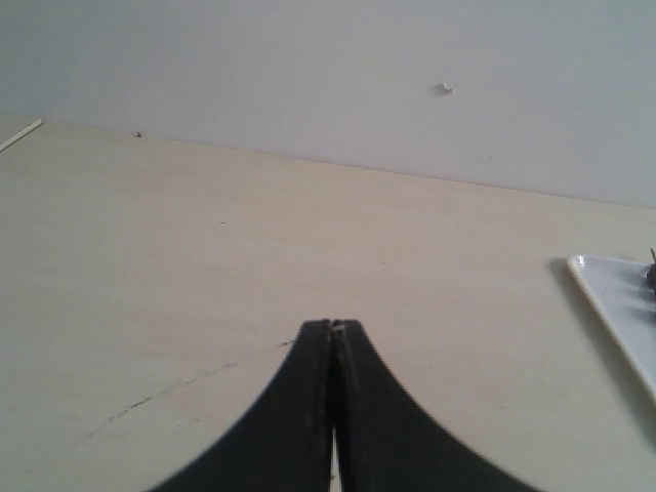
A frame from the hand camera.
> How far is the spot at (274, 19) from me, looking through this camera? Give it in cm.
61.5 cm.
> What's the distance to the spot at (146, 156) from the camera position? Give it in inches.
25.0 in.
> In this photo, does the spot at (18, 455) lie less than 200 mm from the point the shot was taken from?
No.
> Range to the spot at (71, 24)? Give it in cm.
61.6 cm.
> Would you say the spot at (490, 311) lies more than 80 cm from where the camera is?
No.
